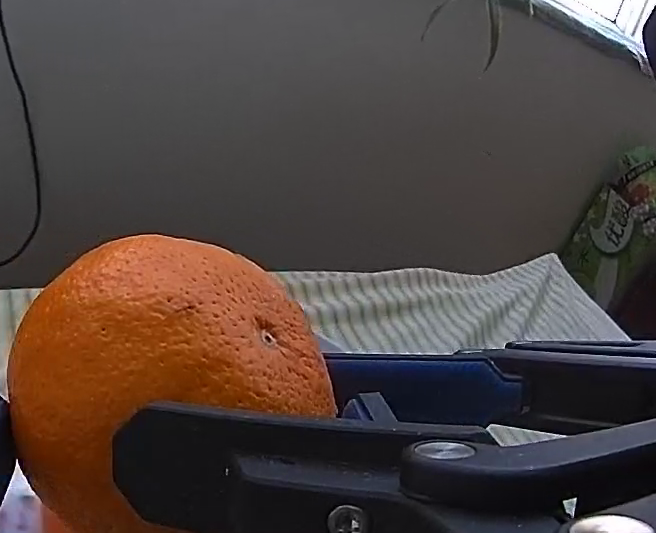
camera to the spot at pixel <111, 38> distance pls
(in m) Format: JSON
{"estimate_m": 0.402}
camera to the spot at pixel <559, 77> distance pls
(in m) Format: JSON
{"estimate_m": 0.665}
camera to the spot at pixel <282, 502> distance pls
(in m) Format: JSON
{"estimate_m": 0.069}
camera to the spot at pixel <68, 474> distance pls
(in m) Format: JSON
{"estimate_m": 0.091}
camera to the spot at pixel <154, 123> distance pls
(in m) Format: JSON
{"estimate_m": 0.465}
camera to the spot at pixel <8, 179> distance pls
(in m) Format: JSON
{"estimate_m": 0.429}
